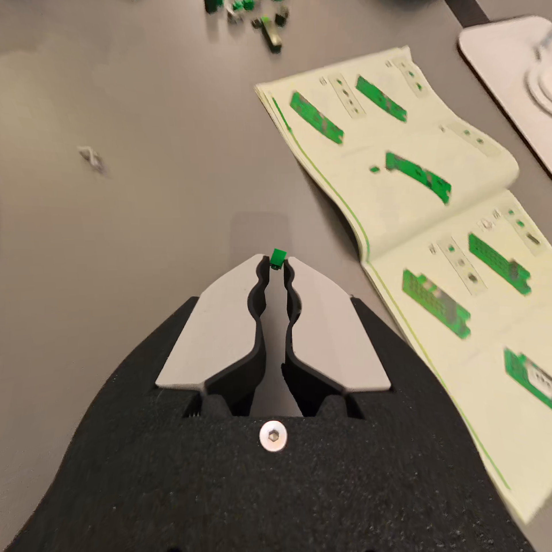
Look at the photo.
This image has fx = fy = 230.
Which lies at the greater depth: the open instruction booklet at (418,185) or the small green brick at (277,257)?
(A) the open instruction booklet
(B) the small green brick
A
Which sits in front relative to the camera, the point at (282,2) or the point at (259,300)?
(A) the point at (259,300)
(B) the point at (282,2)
A
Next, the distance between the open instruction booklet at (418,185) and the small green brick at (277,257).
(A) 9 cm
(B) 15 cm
B
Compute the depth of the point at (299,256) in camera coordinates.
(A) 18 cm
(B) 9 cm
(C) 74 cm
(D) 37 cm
A
